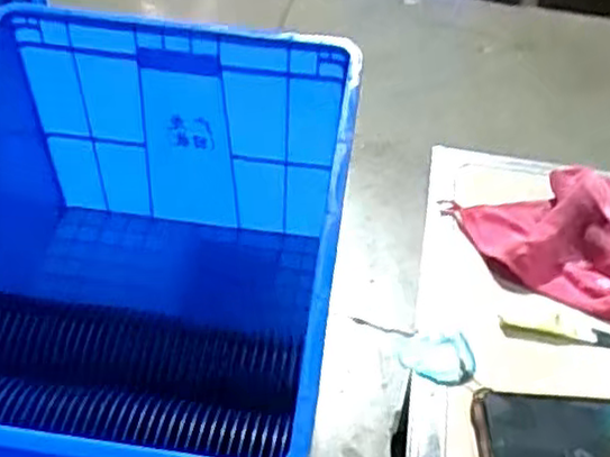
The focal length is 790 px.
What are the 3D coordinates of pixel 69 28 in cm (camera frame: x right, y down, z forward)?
(-31.7, -26.8, 106.3)

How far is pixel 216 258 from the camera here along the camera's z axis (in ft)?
4.151

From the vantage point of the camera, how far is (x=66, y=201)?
4.321 feet

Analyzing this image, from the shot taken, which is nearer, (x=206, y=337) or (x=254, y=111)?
(x=206, y=337)

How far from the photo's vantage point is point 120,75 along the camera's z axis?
3.639 ft

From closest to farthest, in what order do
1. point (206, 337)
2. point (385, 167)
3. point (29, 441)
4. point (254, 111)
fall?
point (29, 441) → point (206, 337) → point (254, 111) → point (385, 167)

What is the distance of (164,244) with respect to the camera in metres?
1.277

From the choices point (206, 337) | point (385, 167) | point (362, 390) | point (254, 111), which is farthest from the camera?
point (385, 167)

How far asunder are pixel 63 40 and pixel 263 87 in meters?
0.283

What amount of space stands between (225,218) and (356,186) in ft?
1.315

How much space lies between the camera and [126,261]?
1.269m

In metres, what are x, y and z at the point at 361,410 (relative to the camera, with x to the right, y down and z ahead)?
(0.084, 0.274, 1.191)

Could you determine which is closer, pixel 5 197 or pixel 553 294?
pixel 553 294

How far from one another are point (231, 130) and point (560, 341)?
61.4 cm

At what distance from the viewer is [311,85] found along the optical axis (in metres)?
1.058

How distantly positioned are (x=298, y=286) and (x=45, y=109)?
0.466 m

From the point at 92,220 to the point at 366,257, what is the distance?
1.669 feet

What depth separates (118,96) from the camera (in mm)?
1137

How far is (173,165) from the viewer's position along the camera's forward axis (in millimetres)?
1213

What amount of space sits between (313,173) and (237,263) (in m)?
0.200

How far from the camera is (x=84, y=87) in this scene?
1140 mm

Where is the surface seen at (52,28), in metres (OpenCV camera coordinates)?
(-0.340, -0.269, 1.064)

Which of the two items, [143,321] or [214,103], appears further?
[214,103]
